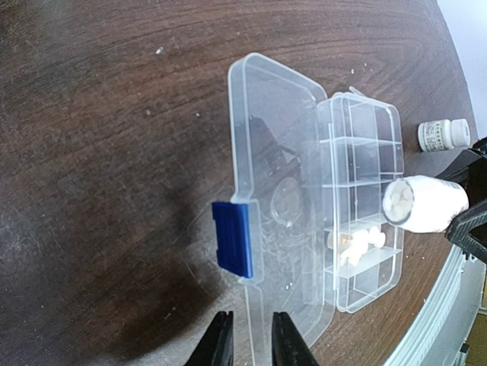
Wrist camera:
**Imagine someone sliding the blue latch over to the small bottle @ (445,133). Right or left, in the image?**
Right.

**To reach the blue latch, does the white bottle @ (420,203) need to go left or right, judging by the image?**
Left.

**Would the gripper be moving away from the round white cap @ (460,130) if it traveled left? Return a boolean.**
True

